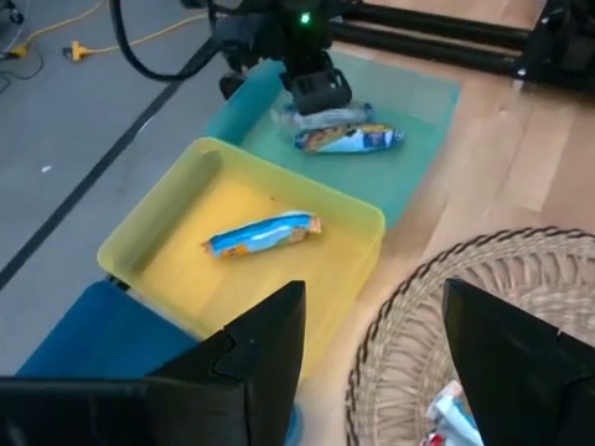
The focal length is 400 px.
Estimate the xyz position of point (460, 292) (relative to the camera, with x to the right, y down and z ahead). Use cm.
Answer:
(3.8, 1.6, 8.9)

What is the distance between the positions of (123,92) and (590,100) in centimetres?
211.2

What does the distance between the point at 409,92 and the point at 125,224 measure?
37.6 centimetres

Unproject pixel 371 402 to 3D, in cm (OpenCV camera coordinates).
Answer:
(6.8, 16.4, 36.0)

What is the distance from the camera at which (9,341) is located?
1.519m

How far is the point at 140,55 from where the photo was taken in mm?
2230

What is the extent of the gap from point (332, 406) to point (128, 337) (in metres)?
0.236

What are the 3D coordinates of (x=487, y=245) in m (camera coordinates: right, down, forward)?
(0.200, 0.024, 0.406)

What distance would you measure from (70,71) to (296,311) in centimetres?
268.3

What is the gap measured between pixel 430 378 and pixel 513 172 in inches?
9.95

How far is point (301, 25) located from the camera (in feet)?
1.277

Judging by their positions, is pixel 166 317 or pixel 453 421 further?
pixel 166 317

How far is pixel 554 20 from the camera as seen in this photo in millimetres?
507

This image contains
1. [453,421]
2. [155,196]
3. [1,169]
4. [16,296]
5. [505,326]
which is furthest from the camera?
[1,169]

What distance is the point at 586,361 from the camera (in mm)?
58

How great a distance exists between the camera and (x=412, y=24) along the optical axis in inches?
23.24

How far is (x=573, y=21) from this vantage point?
1.474ft

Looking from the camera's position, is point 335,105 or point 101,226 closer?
point 335,105

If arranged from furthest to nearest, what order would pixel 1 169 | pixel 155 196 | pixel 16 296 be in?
pixel 1 169 → pixel 16 296 → pixel 155 196

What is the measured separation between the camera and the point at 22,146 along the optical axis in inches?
81.24

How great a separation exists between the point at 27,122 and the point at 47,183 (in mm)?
509

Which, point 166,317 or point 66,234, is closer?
point 166,317

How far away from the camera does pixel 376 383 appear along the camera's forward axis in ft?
1.204
